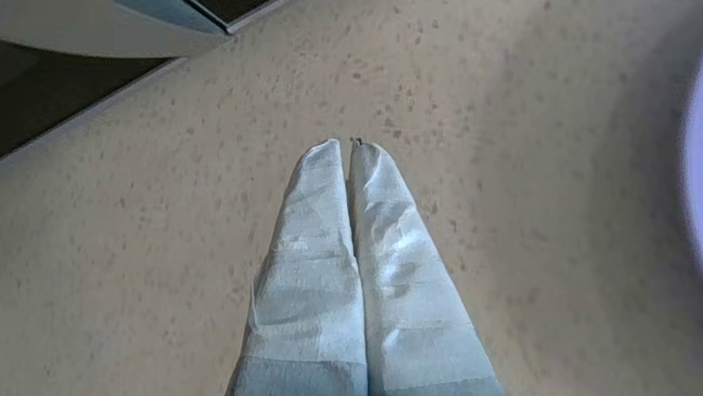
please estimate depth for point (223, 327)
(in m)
0.234 meters
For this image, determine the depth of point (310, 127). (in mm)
229 millimeters
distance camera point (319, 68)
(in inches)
9.1 inches
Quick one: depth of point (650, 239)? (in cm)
18.8 centimeters
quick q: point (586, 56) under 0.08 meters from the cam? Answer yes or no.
no
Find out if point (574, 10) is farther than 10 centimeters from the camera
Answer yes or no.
yes
